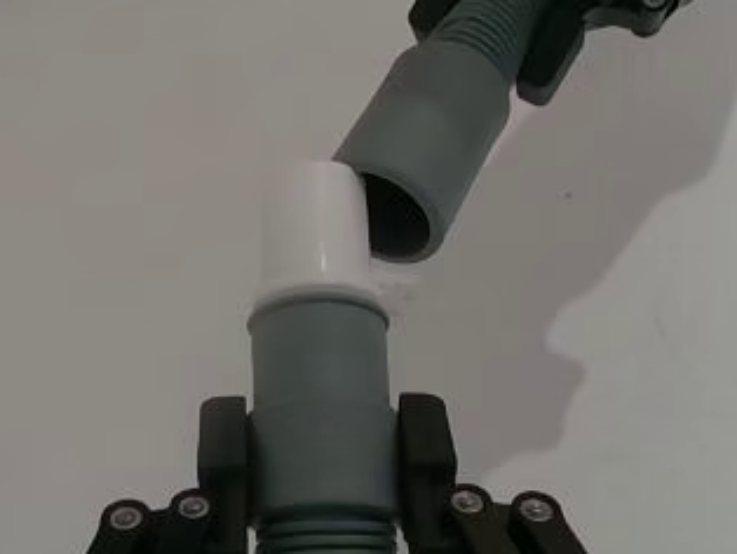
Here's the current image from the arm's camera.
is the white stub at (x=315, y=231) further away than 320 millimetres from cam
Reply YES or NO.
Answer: NO
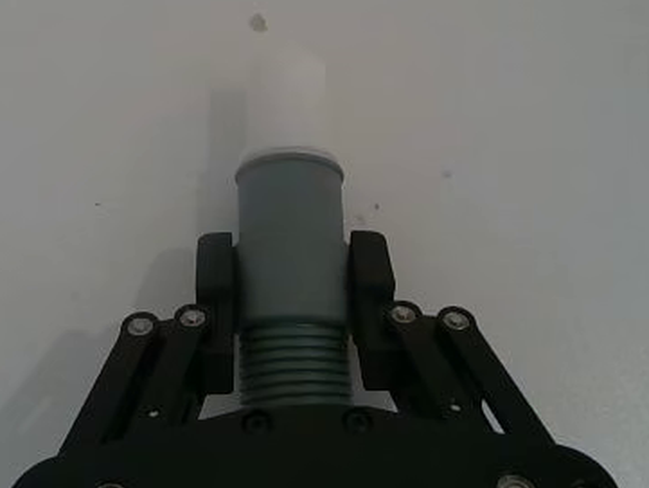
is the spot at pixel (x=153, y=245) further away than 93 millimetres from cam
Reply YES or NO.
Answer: YES
